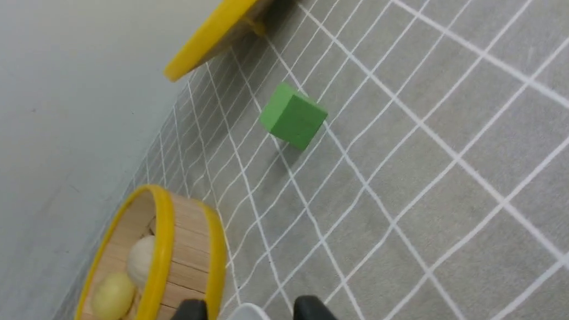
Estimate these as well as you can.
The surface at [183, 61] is 84 mm above the work surface.
